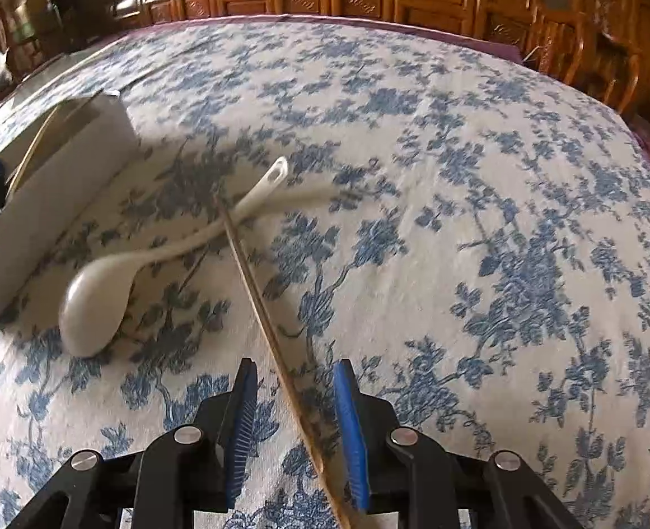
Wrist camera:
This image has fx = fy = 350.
- For this image, determine the depth of the surface at (188, 320). Measure in cm.
- Around 16.2 centimetres.
- Checking: how far is the surface at (349, 41) from my camera right now? Measure in cm.
- Around 42.6 centimetres.
- Give an estimate of the distance between the surface at (188, 320) and the surface at (349, 41). Measure in cm.
- Around 45.4 centimetres.
- how about the surface at (41, 473), is it farther than 5 centimetres from the camera
- Yes.
